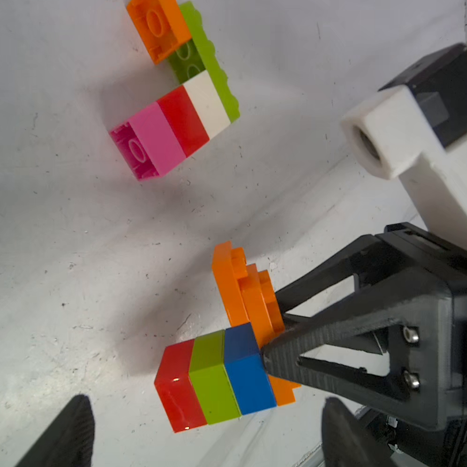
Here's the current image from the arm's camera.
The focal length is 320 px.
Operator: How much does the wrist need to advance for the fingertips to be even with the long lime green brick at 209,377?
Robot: Approximately 4.7 cm.
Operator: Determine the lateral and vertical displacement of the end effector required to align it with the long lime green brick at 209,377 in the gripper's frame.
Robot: Left by 0.1 cm, down by 4.2 cm.
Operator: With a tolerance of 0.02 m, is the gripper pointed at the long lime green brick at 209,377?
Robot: no
